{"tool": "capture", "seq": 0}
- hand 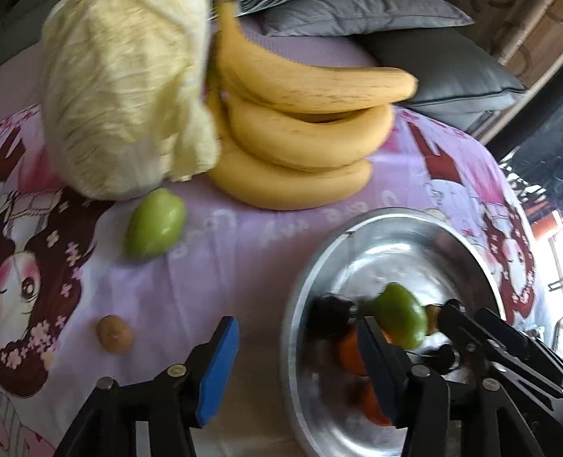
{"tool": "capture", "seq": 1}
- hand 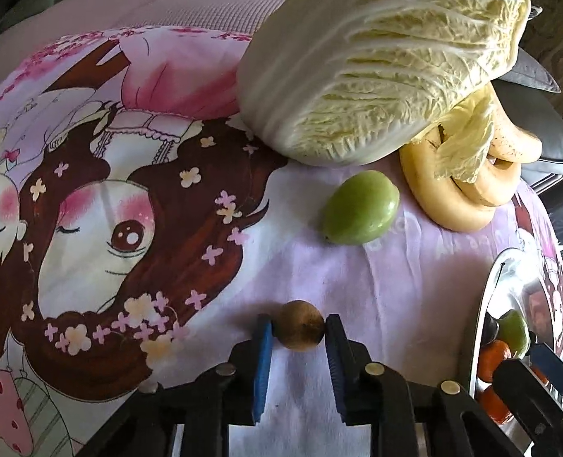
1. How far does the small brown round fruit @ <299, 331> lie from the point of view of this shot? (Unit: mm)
108 millimetres or so.
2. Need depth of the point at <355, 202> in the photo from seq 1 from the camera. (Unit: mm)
134 millimetres, roughly.
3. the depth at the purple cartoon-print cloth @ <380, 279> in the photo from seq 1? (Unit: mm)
Somewhere near 147 millimetres.
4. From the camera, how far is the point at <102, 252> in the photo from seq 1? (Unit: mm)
About 112 millimetres from the camera.
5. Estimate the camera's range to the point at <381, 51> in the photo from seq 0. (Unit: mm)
I'd estimate 395 millimetres.
